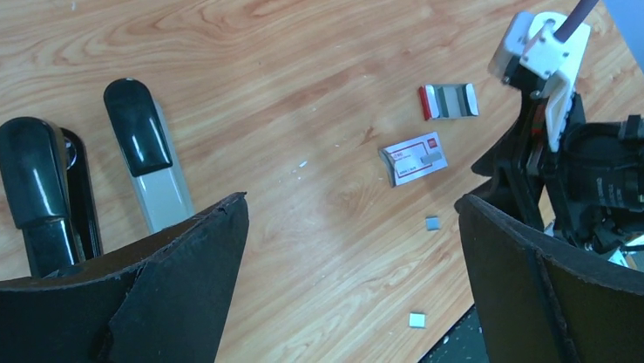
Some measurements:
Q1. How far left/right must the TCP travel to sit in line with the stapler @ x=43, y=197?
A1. 0.179 metres to the left

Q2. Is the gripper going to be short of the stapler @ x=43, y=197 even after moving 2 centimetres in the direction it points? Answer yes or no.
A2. yes

